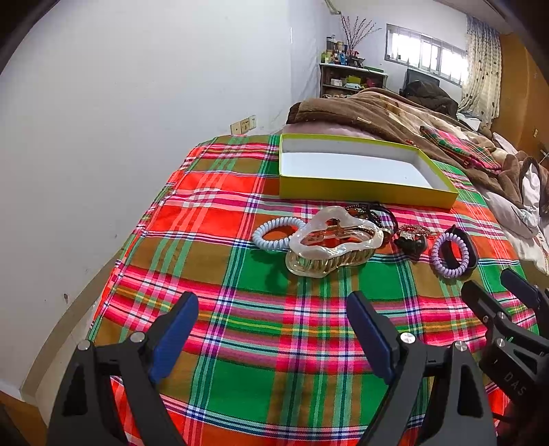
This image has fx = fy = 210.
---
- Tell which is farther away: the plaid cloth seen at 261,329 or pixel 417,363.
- The plaid cloth seen at 261,329.
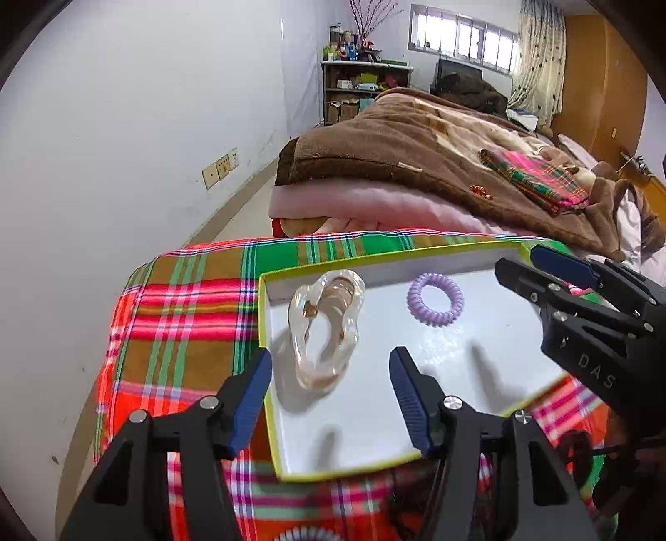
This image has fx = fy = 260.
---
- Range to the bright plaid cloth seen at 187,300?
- Roughly 220 mm.
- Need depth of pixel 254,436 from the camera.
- Roughly 150 mm.
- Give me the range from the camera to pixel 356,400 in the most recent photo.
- Roughly 166 mm.
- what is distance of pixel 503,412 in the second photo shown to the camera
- Roughly 145 mm.
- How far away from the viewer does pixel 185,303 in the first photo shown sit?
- Roughly 95 mm.
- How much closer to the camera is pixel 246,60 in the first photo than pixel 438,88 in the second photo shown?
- 594 mm.
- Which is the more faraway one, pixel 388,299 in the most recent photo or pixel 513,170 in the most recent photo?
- Pixel 513,170 in the most recent photo.
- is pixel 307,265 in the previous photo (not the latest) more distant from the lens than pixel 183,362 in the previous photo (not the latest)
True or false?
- True.
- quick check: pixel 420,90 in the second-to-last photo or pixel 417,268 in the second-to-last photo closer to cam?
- Pixel 417,268 in the second-to-last photo.
